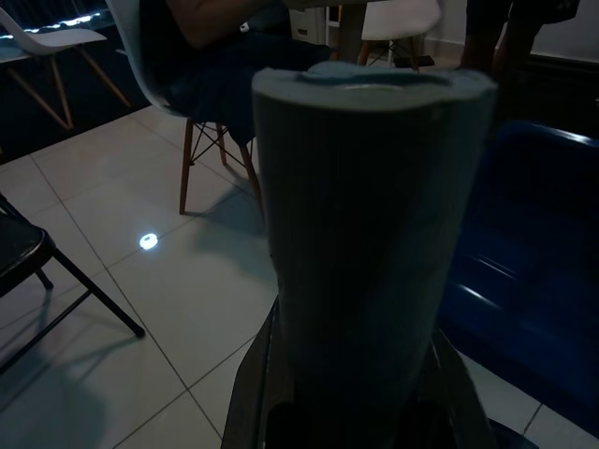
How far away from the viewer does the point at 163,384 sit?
0.90 metres

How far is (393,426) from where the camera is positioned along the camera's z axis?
69 mm

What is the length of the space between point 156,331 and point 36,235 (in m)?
0.38

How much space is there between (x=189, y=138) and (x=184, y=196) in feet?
0.75

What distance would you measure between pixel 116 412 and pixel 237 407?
3.195 ft

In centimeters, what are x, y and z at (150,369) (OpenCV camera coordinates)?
(-36.8, 35.2, 93.1)

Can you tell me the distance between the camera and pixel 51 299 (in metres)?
1.14

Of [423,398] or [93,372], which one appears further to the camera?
[93,372]

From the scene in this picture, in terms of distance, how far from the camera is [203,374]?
2.986ft

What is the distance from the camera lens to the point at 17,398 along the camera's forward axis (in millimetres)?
908

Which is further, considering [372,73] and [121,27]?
[121,27]

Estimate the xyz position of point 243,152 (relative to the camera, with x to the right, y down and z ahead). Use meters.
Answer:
(-0.173, -0.213, 1.144)

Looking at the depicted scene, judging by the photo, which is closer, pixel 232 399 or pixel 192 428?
pixel 232 399

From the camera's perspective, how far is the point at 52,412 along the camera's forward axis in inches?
34.42

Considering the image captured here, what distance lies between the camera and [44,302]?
1.13 m

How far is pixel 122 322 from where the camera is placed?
1.04m

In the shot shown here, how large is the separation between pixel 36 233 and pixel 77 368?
1.204ft

